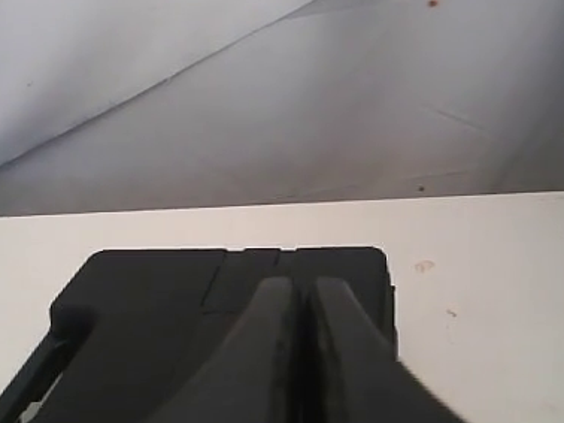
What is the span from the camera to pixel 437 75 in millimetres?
844

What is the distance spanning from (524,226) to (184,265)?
0.973ft

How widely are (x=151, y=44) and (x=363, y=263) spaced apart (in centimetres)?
47.7

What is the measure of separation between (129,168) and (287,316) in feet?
2.777

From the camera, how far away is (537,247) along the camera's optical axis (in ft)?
1.931

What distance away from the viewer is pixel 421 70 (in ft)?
2.768

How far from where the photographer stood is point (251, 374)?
0.281 ft

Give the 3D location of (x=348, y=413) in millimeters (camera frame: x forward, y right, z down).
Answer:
(77, 7, 21)

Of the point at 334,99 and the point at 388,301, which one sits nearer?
the point at 388,301

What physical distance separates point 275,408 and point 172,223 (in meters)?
0.617

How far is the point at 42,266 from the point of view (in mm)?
638

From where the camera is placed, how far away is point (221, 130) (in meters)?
0.893

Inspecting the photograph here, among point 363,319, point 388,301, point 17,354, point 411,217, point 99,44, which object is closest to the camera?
point 363,319

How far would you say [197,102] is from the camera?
878 millimetres

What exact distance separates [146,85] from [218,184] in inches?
6.00

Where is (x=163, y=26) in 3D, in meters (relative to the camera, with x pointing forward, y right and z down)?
(0.837, -0.136, -0.213)

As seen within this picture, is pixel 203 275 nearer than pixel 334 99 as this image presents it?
Yes

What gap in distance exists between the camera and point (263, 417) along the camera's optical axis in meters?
0.076

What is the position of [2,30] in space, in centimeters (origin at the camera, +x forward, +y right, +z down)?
(85.0, -32.4, -20.9)

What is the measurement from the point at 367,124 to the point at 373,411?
81.5 centimetres

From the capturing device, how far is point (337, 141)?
891 mm

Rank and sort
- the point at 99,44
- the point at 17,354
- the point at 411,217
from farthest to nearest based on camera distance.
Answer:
the point at 99,44 → the point at 411,217 → the point at 17,354

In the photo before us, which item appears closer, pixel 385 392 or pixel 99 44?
pixel 385 392
